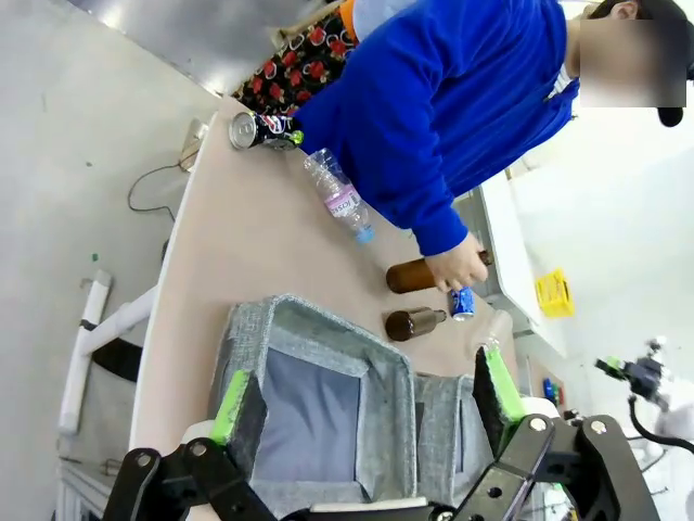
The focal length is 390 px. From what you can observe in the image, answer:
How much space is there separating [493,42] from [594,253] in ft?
7.66

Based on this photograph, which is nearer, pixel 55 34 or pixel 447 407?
pixel 447 407

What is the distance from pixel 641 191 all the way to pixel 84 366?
104.29 inches

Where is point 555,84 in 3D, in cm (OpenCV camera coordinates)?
(38.0, -33.2, 59.4)

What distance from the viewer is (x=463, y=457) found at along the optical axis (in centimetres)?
74.2

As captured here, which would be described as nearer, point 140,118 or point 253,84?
point 253,84

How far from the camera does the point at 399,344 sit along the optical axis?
69.5 cm

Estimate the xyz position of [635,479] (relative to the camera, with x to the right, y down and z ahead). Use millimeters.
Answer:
(69, 51, 66)

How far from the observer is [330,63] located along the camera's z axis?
1.04 metres

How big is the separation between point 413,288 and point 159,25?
5.687 feet

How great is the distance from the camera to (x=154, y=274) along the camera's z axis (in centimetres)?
118.1

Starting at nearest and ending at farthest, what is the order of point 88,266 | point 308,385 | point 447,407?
point 308,385, point 447,407, point 88,266

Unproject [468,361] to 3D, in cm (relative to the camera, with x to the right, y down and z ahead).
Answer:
(30.2, 23.7, 92.7)

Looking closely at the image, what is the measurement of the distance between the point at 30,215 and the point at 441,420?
3.895ft

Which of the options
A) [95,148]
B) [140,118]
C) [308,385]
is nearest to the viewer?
[308,385]

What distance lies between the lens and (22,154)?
2.911ft

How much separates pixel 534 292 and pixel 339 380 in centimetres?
167.1

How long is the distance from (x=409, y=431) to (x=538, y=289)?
7.118 feet

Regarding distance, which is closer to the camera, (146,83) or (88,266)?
(88,266)

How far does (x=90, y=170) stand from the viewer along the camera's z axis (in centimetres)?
108.1

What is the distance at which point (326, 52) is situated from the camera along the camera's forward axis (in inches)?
40.31

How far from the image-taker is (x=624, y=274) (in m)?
2.46

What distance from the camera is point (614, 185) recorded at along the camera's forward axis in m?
1.78
